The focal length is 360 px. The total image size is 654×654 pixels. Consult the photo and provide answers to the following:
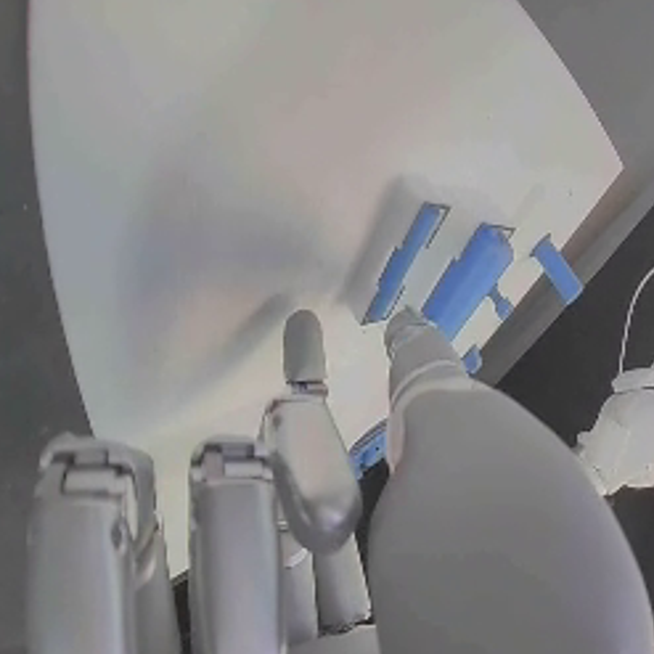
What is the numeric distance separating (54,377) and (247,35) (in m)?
0.095

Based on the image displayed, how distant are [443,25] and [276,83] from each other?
54mm

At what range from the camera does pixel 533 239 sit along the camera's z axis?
0.248 metres

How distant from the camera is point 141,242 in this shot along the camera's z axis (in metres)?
0.090

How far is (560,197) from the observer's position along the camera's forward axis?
0.221 m

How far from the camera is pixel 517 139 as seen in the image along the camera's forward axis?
152 mm

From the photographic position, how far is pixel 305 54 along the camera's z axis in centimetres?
8.3

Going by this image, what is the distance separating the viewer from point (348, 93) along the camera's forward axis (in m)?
0.097

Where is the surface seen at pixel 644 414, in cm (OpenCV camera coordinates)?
(35.8, 6.2, 29.5)

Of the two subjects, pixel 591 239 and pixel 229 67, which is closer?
pixel 229 67

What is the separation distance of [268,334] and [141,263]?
2.61 inches

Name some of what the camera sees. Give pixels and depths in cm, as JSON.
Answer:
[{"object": "block", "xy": [469, 274], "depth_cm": 15.9}]

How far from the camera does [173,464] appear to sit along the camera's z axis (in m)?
0.169

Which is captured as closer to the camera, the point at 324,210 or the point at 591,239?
the point at 324,210

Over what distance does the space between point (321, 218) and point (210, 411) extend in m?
0.088

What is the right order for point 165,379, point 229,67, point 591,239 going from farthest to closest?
point 591,239
point 165,379
point 229,67

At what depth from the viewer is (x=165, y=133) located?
0.251 ft

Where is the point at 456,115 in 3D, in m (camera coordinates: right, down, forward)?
(0.046, -0.066, 0.123)
